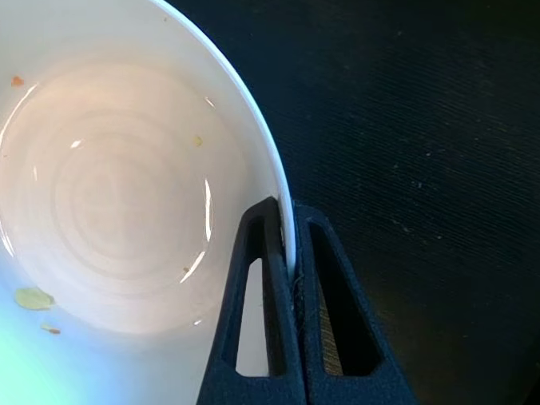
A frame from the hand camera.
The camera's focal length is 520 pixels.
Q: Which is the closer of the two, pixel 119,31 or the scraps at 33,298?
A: pixel 119,31
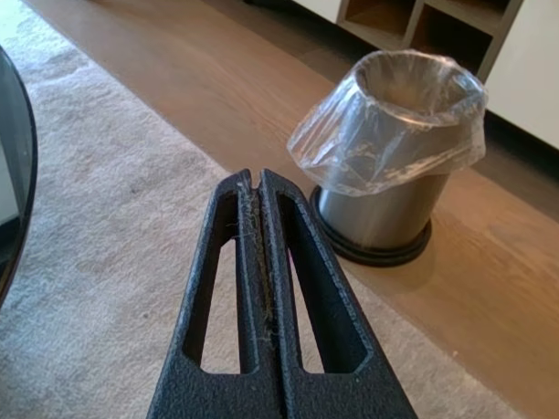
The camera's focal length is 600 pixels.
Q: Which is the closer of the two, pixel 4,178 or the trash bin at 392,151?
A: pixel 4,178
